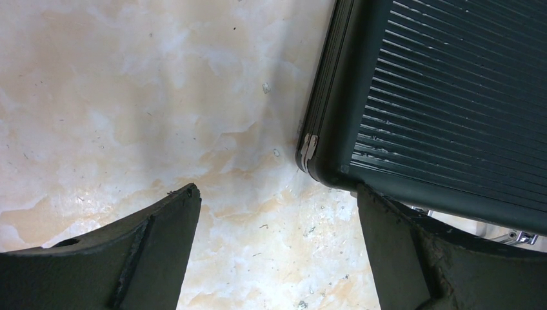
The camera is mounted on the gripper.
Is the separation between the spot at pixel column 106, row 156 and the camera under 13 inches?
Yes.
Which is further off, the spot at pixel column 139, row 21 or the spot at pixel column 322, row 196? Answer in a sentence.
The spot at pixel column 322, row 196, it's more distant.
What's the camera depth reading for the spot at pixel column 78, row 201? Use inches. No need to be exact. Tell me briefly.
7 inches from the camera.
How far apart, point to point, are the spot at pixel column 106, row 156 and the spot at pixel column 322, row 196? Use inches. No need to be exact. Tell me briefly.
Straight line: 6 inches.
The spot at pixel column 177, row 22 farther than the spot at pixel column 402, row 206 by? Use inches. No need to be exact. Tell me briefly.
Approximately 3 inches.
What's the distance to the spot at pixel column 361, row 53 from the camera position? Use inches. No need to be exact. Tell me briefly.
Close to 6 inches.
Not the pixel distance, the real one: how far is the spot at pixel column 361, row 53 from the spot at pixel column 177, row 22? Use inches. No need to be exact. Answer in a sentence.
It's about 5 inches.
